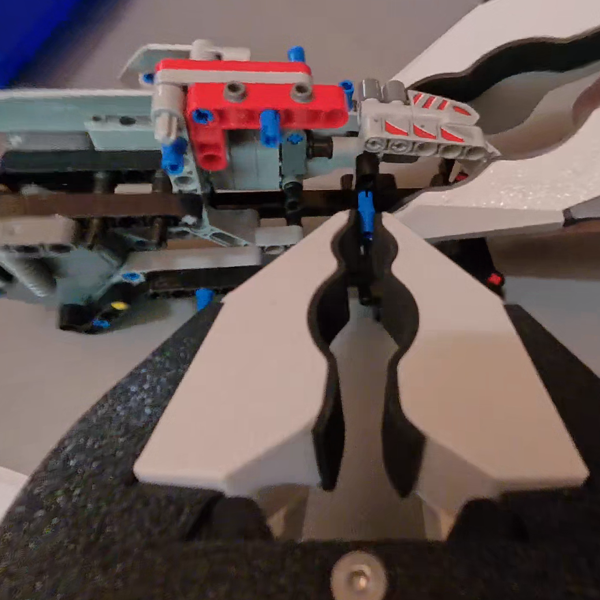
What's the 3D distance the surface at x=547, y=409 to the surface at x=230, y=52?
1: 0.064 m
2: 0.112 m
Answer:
2: 0.112 m
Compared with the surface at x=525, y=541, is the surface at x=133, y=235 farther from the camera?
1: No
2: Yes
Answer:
2: Yes
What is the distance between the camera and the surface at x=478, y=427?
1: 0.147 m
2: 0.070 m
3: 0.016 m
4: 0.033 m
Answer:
2: 0.070 m
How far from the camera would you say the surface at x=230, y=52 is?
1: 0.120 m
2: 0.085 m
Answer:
1: 0.120 m
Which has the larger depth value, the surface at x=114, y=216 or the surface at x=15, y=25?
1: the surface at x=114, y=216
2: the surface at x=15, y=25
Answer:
2: the surface at x=15, y=25
